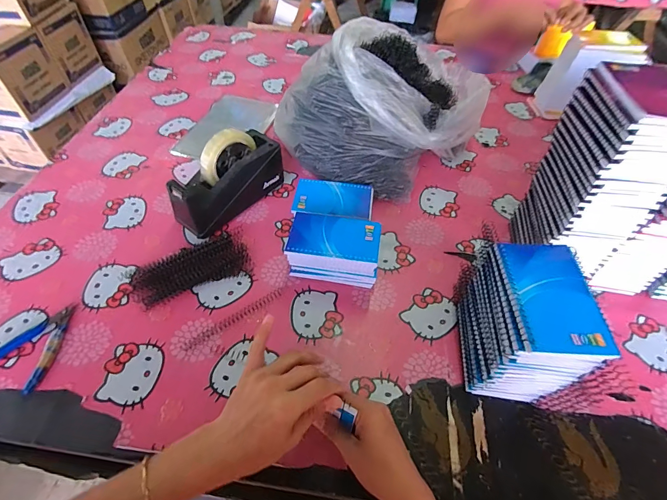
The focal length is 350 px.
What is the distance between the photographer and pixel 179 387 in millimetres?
450

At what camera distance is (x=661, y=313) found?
1.764 ft

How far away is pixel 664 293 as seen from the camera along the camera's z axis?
1.782ft

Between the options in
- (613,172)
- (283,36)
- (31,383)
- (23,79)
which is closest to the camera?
(613,172)

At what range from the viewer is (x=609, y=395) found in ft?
1.490

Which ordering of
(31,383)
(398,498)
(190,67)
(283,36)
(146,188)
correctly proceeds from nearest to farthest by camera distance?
(398,498), (31,383), (146,188), (190,67), (283,36)

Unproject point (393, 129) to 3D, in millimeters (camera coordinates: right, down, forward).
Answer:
(105, -212, 609)

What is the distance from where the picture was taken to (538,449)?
420 mm

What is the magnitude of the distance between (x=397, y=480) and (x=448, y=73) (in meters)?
0.779

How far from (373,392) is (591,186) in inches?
14.46

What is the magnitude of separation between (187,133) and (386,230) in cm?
52.5

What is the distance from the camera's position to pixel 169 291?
0.527 m

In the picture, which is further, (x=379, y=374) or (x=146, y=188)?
(x=146, y=188)

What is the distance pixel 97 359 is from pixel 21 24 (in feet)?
6.646

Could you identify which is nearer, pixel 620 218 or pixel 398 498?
pixel 398 498

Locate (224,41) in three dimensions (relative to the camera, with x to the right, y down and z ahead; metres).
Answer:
(-0.361, -0.695, 1.152)

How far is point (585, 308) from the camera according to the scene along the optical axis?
356 millimetres

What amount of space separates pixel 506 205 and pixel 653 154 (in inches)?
11.85

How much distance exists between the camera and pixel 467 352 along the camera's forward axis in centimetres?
46.9

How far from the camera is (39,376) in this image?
0.449 m

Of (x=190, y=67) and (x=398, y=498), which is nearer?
(x=398, y=498)

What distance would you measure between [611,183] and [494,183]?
0.326m

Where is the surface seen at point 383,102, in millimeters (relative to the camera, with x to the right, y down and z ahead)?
(83, -244, 572)
